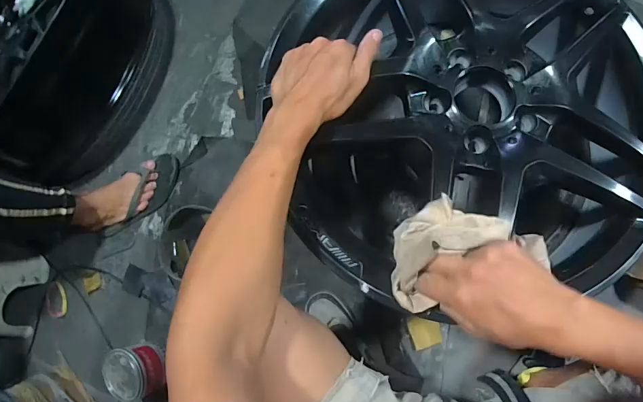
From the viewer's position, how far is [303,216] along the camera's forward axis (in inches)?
16.81

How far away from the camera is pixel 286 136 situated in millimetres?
381

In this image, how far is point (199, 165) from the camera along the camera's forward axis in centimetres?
87.9

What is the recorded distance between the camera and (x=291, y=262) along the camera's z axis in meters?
0.819

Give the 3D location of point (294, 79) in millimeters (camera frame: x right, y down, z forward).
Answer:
(-33, -124, 422)

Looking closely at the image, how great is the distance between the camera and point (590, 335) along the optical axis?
271mm

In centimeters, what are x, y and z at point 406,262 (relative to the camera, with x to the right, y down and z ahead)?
(7.7, 5.5, 36.8)

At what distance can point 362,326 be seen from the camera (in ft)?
2.465

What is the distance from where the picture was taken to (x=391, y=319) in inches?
29.29

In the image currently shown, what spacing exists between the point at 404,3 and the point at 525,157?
0.232 metres

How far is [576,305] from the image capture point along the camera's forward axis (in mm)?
284

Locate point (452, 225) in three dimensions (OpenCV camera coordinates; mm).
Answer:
(121, 23, 372)

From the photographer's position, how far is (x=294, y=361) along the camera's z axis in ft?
1.123
